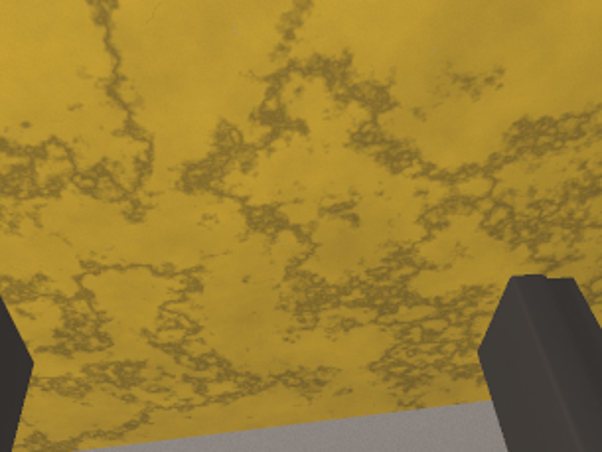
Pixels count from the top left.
1. Check if the point at (581, 243) is closer to camera than the point at (385, 443).
1) No
2) Yes
2
2. Report the depth value at the point at (156, 143).
1) 5.7 in
2) 12.5 in
2
3. Please tell me whether the point at (498, 48) or the point at (504, 399) is farther from the camera.
1) the point at (504, 399)
2) the point at (498, 48)
2
4. How far from the camera would you say the point at (559, 107) is?
1) 18.1 in
2) 9.2 in
3) 12.9 in
4) 25.4 in
3
5. How far into the scene is the point at (72, 79), counting from the camera?
1) 18.4 in
2) 6.8 in
3) 11.2 in
4) 4.1 in
3
